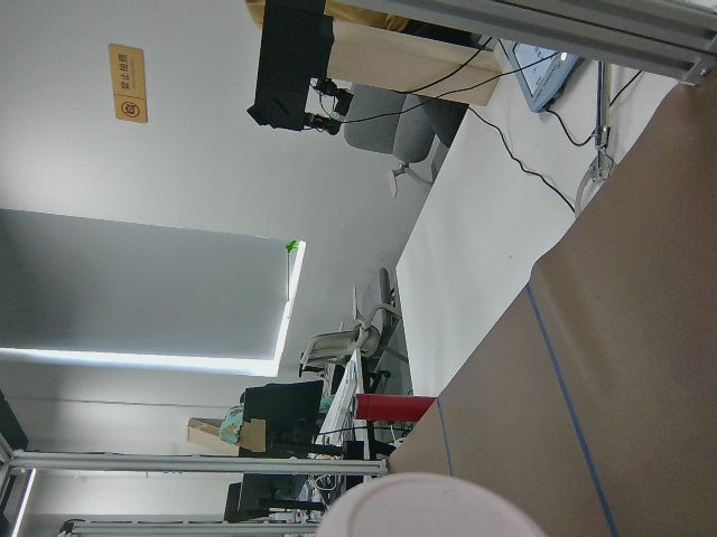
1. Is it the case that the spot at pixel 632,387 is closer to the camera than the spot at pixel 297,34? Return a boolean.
true
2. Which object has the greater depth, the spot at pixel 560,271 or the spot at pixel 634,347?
the spot at pixel 560,271
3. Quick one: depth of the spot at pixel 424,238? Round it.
159 centimeters
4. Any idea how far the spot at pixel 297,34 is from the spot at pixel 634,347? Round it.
89 centimeters
